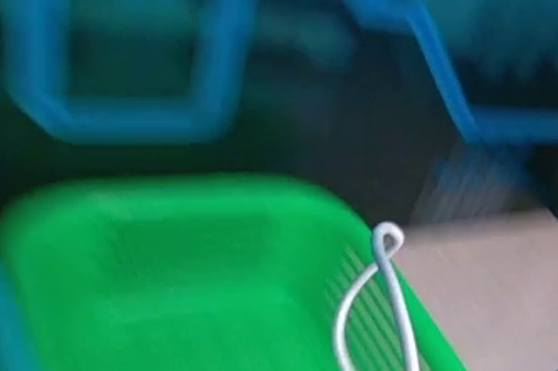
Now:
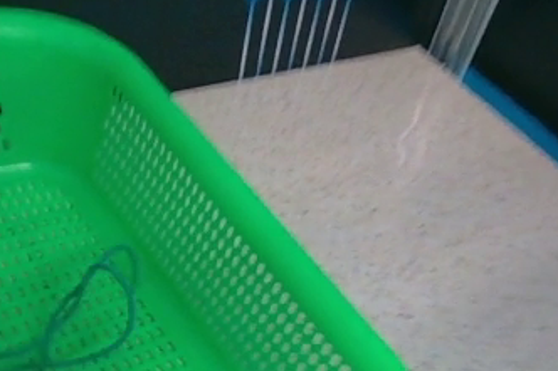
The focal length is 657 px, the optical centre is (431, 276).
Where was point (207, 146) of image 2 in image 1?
[417, 304]
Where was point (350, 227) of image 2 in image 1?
out of view
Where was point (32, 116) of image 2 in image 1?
[286, 260]
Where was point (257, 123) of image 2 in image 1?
[429, 276]
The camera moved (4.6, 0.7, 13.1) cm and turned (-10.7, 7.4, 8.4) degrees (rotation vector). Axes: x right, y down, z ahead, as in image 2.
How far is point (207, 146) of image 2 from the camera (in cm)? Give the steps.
In image 1: (417, 304)
Lens distortion: small
With the camera's turn undone = (417, 304) rotated by (10.7, -7.4, -8.4) degrees = (326, 189)
Shift in x = 326 - 207 = 119 px
Pixels from centre = 326 - 431 = -105 px
Depth = (focal length * move right - pixels from centre * move ahead) / shift = (657 * 4.6 - (-105) * 13.1) / 119 = (3022.2 - (-1375.5)) / 119 = 4397.7 / 119 = 37.0 cm
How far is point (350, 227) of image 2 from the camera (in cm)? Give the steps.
In image 1: out of view, so can't triangulate
Estimated depth: about 50.9 cm
